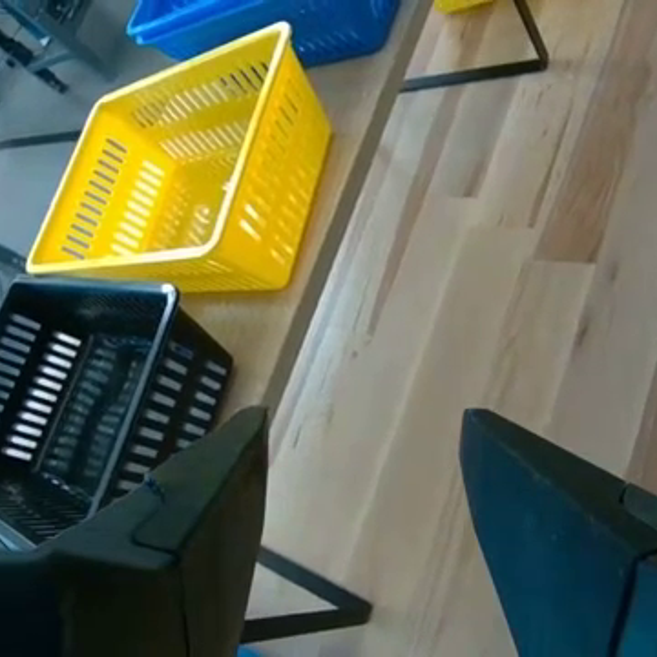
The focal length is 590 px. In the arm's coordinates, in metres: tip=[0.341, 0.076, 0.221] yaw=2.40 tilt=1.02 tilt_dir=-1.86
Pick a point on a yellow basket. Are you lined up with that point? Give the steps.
Yellow basket: pixel (181, 203)
Going straight down, the gripper lands at: (639, 579)
Gap right in the picture ≈ -0.186 m
Gap up in the picture ≈ 0.220 m
Picture right, in the arm's axes = (cos(yaw), sin(yaw)) = (cos(2.40), sin(2.40)) = (-0.737, 0.675)
Picture up, in the arm's axes = (-sin(yaw), cos(yaw)) = (-0.675, -0.737)
Move = gap right × picture right + gap up × picture up = -0.186 × (-0.737, 0.675) + 0.220 × (-0.675, -0.737) = (-0.011, -0.288) m
Goal = tip + move = (0.341, 0.076) + (-0.011, -0.288) = (0.330, -0.212) m
Length of the move = √((-0.011)² + (-0.288)²) = 0.288 m
Lined up (within 0.02 m)? 0.288 ≥ 0.02, so no
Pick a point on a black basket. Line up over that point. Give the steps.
Black basket: pixel (95, 380)
Going straight down, the gripper lands at: (639, 579)
Gap right in the picture ≈ -0.241 m
Gap up in the picture ≈ 0.113 m
Picture right, in the arm's axes = (cos(yaw), sin(yaw)) = (cos(2.40), sin(2.40)) = (-0.737, 0.675)
Picture up, in the arm's axes = (-sin(yaw), cos(yaw)) = (-0.675, -0.737)
Move = gap right × picture right + gap up × picture up = -0.241 × (-0.737, 0.675) + 0.113 × (-0.675, -0.737) = (0.101, -0.246) m
Goal = tip + move = (0.341, 0.076) + (0.101, -0.246) = (0.442, -0.170) m
Length of the move = √(0.101² + (-0.246)²) = 0.266 m
Lined up before the move (within 0.02 m)? 0.266 ≥ 0.02, so no
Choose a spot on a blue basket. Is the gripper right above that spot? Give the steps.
Blue basket: pixel (327, 35)
Going straight down, the gripper lands at: (639, 579)
Gap right in the picture ≈ -0.053 m
Gap up in the picture ≈ 0.244 m
Picture right, in the arm's axes = (cos(yaw), sin(yaw)) = (cos(2.40), sin(2.40)) = (-0.737, 0.675)
Picture up, in the arm's axes = (-sin(yaw), cos(yaw)) = (-0.675, -0.737)
Move = gap right × picture right + gap up × picture up = -0.053 × (-0.737, 0.675) + 0.244 × (-0.675, -0.737) = (-0.126, -0.216) m
Goal = tip + move = (0.341, 0.076) + (-0.126, -0.216) = (0.215, -0.140) m
Length of the move = √((-0.126)² + (-0.216)²) = 0.250 m
Lined up (within 0.02 m)? 0.250 ≥ 0.02, so no
